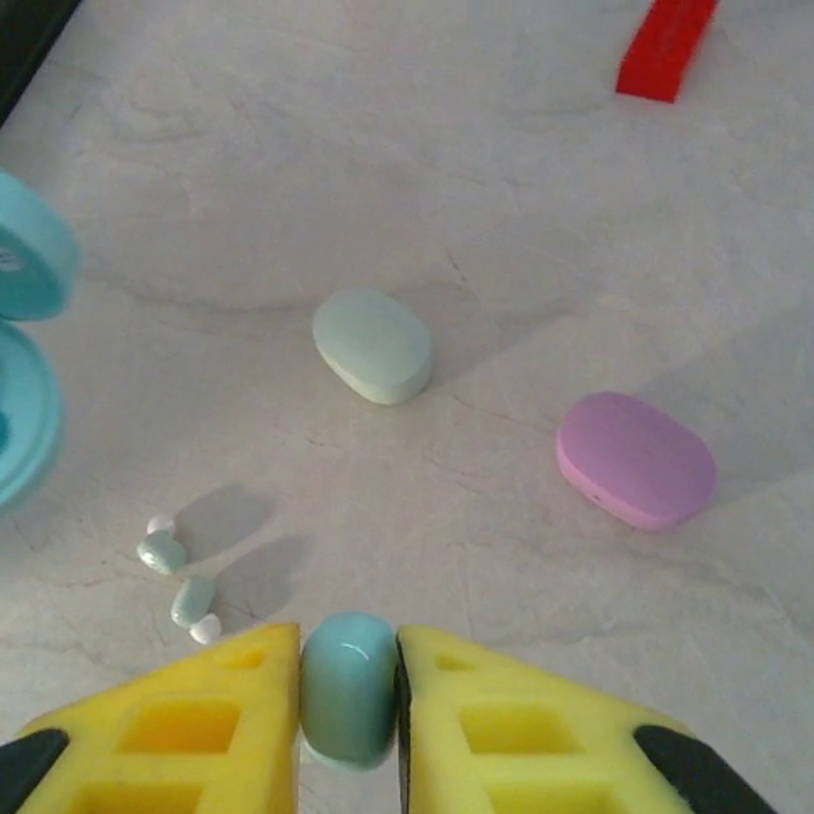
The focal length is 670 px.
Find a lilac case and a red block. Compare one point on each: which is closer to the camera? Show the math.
Lilac case: pixel (628, 457), depth ≈ 25.0 cm
Red block: pixel (670, 34), depth ≈ 34.6 cm
Comparison: 25.0 < 34.6
Closer to the camera: lilac case
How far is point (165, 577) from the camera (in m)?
0.293
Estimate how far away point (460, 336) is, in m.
0.316
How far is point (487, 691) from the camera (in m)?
0.071
